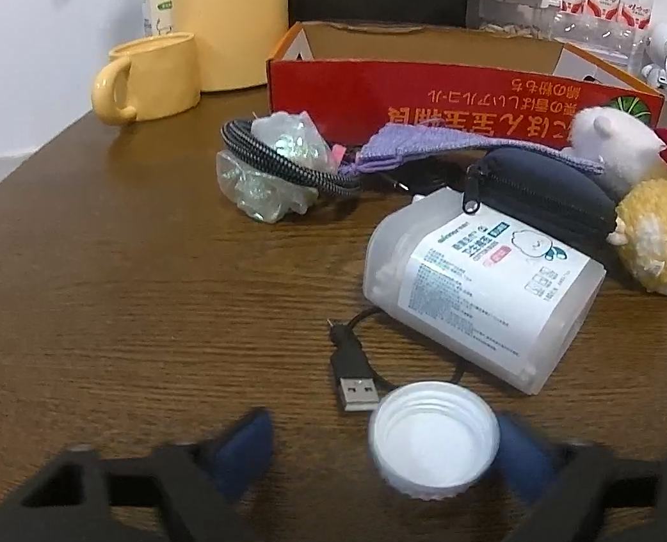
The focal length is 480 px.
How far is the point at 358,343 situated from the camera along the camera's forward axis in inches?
7.54

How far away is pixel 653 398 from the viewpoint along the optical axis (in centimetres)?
16.2

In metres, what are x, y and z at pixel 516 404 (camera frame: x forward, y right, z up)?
(0.166, 0.069, -0.050)

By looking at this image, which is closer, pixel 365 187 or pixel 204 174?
pixel 365 187

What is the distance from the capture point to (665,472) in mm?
69

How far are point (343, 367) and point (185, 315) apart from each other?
3.38 inches

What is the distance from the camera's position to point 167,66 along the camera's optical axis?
16.69 inches

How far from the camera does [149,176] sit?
0.338 meters

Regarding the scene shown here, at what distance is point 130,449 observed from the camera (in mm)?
156

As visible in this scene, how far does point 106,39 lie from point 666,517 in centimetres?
93.0

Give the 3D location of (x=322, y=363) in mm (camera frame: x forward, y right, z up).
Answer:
(188, -4, -37)

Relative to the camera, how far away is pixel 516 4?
52.5 cm

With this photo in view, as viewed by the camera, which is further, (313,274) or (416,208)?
(313,274)

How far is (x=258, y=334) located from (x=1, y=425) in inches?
4.92

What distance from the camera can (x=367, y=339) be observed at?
0.197 meters

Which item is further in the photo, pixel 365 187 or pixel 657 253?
pixel 365 187

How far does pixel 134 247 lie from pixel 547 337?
22.2 cm

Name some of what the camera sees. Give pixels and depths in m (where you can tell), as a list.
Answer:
- black USB plug (356, 390): 0.161 m
- white screw cap (433, 454): 0.128 m
- brown table (100, 310): 0.218 m
- purple cloth (426, 143): 0.282 m
- clear labelled jar (484, 290)
